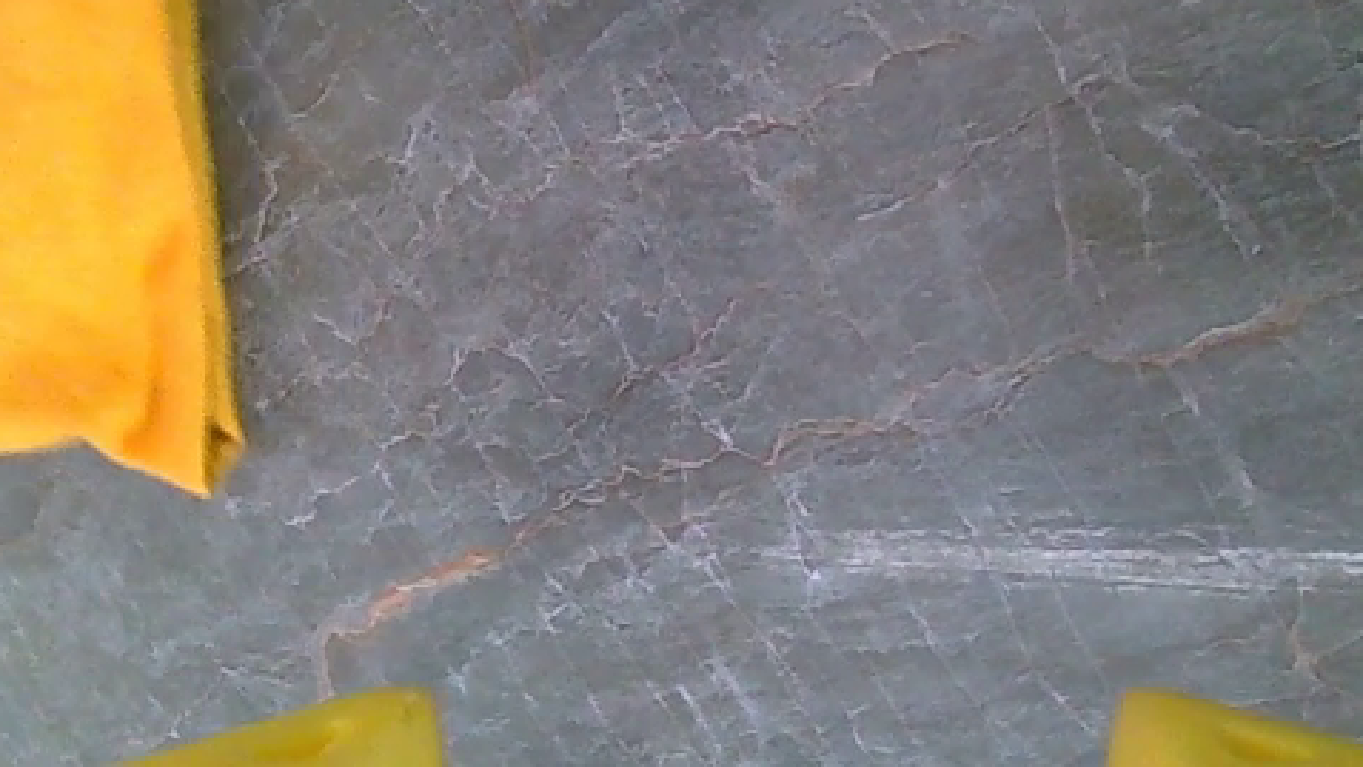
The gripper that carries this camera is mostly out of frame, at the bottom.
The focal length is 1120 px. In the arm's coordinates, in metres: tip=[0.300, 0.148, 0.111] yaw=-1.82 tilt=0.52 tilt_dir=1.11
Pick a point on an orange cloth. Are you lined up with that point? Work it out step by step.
Orange cloth: pixel (35, 283)
Where the gripper would land: (1077, 369)
Gap right in the picture ≈ -0.212 m
Gap up in the picture ≈ -0.009 m (measured in the arm's xy plane; from this camera angle, the point appears above the landing spot)
Picture right, in the arm's axes = (cos(yaw), sin(yaw)) = (cos(-1.82), sin(-1.82)) = (-0.247, -0.969)
Picture up, in the arm's axes = (-sin(yaw), cos(yaw)) = (0.969, -0.247)
Move = gap right × picture right + gap up × picture up = -0.212 × (-0.247, -0.969) + (-0.009) × (0.969, -0.247) = (0.044, 0.208) m
Target = tip + move = (0.300, 0.148) + (0.044, 0.208) = (0.344, 0.356) m
Distance to move = √(0.044² + 0.208²) = 0.213 m
Lined up (within 0.02 m)? 0.213 ≥ 0.02, so no
